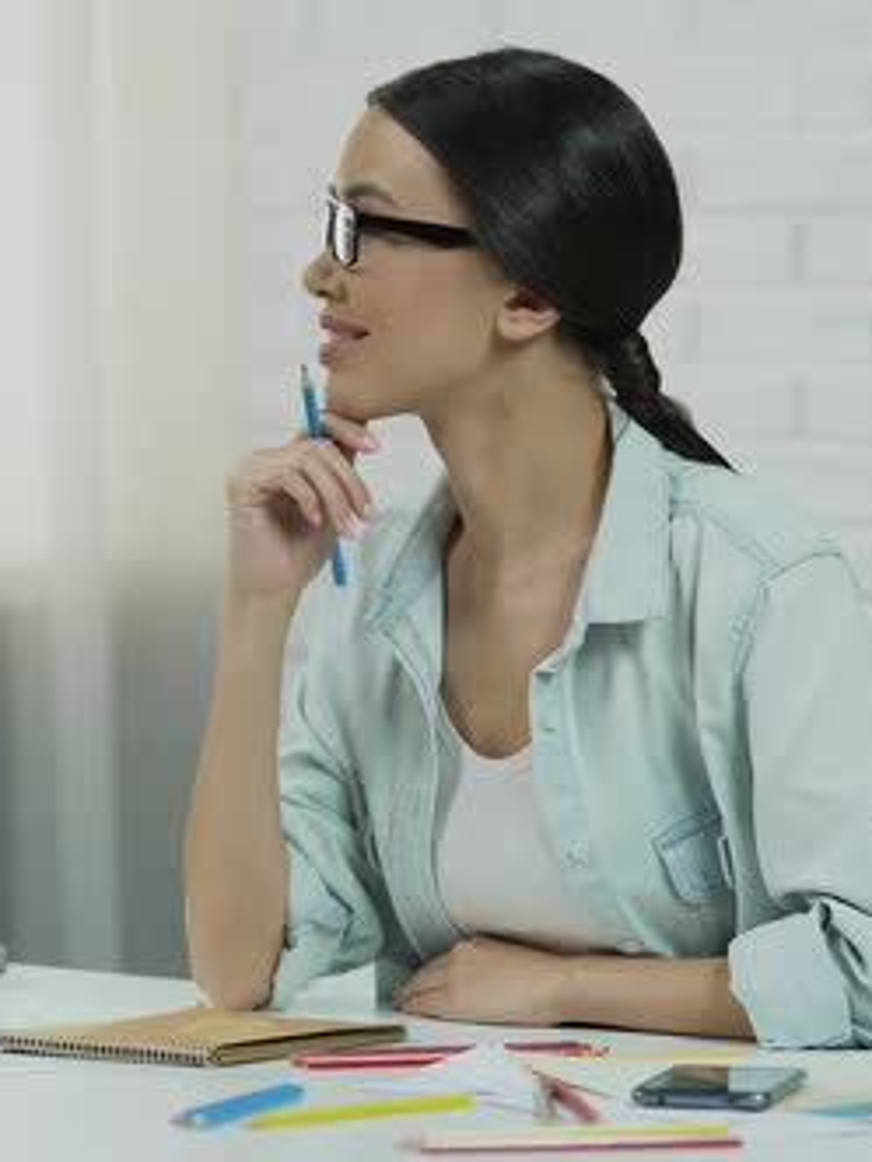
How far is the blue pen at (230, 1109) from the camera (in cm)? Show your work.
Edge pixels: (175, 1124), (304, 1089)
Physical size parallel to the image plane ≈ 7.6 cm
Size in pixels = √((304 − 175)² + (1124 − 1089)²) = 134 px
Focal length ≈ 5550 px
Distance from the camera = focal length × physical size ÷ size in pixels = 5550 × 7.6 ÷ 134 = 314.8 cm
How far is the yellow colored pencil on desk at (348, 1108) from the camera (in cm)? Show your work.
Edge pixels: (248, 1122), (475, 1099)
Physical size parallel to the image plane ≈ 13.0 cm
Size in pixels = √((475 − 248)² + (1122 − 1099)²) = 228 px
Distance from the camera = focal length × physical size ÷ size in pixels = 5550 × 13.0 ÷ 228 = 316.4 cm
